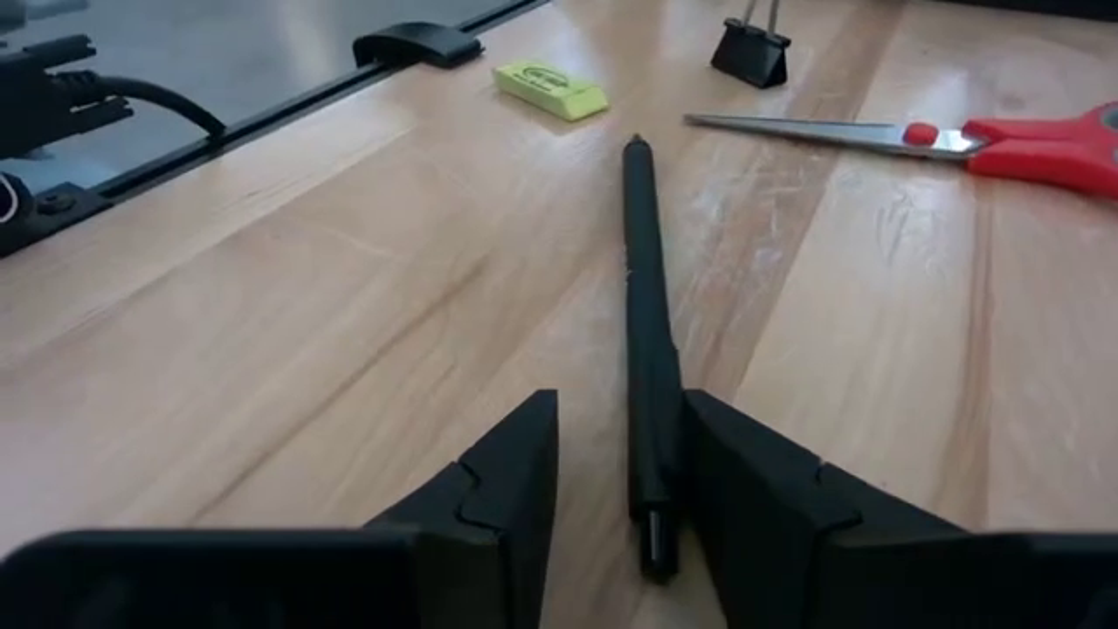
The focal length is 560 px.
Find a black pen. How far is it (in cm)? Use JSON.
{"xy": [645, 369], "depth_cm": 11.5}
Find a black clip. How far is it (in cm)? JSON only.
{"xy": [752, 51], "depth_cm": 23.7}
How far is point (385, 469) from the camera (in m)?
0.10
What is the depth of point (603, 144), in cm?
19.6
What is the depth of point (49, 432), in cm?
10.9
